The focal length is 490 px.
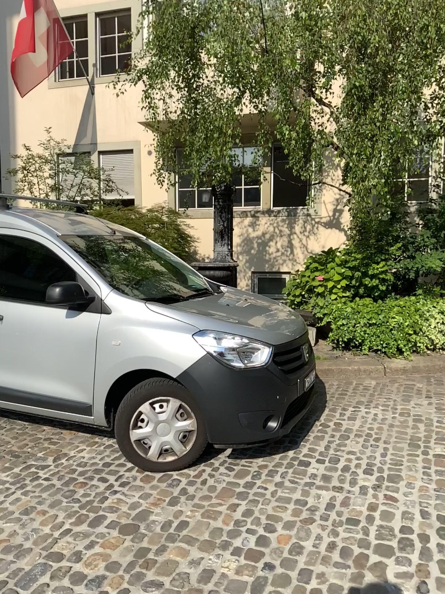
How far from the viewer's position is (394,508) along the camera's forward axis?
8.82ft

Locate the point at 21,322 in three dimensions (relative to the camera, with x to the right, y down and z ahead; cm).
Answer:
(-142, 19, 346)

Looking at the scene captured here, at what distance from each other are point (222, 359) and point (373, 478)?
1.19 m

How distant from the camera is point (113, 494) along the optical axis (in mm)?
2854

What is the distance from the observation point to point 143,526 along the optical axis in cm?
255

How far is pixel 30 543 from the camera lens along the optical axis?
242 cm

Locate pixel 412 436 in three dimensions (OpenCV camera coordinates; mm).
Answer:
(1396, 1039, 3635)

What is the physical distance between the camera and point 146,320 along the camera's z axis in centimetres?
318

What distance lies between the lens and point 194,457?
10.5 feet

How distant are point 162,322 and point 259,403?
2.59 feet

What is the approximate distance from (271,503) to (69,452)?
1.49 metres

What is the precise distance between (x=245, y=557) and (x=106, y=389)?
137 centimetres

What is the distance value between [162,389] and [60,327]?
0.86 m

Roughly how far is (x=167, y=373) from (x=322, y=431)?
1.37m

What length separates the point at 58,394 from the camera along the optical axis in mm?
3426

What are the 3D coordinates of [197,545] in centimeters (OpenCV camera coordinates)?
(-13, 121, 240)

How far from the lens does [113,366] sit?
317 centimetres

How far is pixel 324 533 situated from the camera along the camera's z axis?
246cm
